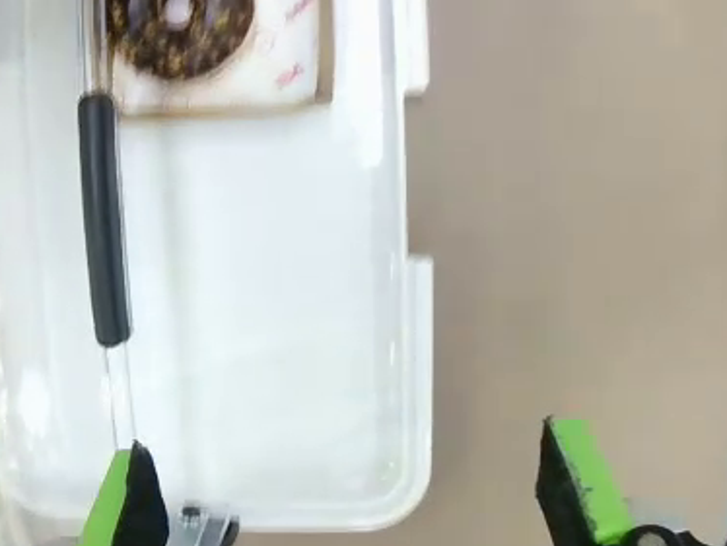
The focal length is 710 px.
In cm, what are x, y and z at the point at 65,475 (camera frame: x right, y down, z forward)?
(-21.2, 14.9, 46.4)

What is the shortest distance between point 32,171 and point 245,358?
186 millimetres

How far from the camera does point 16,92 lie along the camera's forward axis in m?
0.41

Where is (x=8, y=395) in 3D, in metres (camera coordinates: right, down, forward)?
(-0.246, 0.089, 0.446)

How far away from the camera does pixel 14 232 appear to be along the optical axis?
425 millimetres

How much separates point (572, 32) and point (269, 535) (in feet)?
1.32

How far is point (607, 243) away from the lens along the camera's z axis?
45.3 centimetres

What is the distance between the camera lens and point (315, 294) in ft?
1.45

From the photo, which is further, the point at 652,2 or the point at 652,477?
the point at 652,477

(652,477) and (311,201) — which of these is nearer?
(311,201)

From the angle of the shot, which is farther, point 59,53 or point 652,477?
point 652,477

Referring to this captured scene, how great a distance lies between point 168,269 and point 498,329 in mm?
219

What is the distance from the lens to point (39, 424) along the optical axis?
45.6 cm

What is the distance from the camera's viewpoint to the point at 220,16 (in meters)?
0.39

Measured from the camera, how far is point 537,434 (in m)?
0.48

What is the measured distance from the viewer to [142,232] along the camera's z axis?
429 mm

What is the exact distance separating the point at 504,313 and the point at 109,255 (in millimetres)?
285
